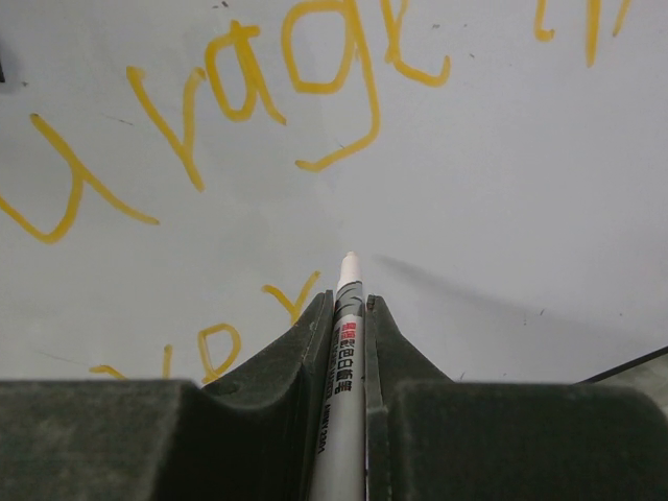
Query: Tell me if pixel (41, 141) is farther away than pixel (569, 353). True or false?
Result: false
Query: Which is farther out, pixel (265, 134) or pixel (657, 476)?
Result: pixel (265, 134)
Query: the depth at pixel (585, 249) (mm)? Digits only.
Result: 219
